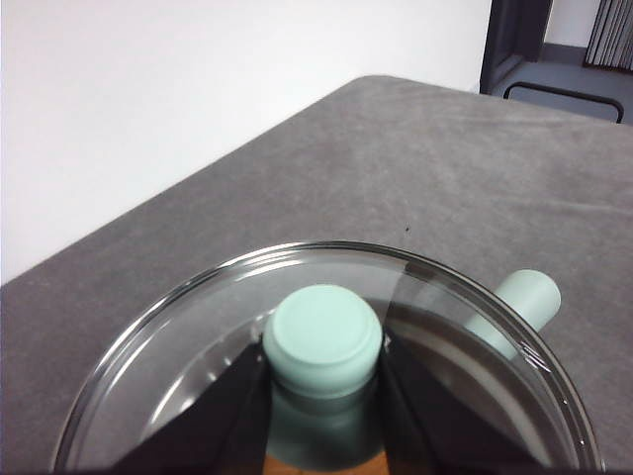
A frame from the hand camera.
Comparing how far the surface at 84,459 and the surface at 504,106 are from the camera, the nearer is the surface at 84,459.
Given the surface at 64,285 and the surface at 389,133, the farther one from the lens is the surface at 389,133.
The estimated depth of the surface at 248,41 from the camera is 57.7 cm.
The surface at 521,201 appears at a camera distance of 50.7 cm.
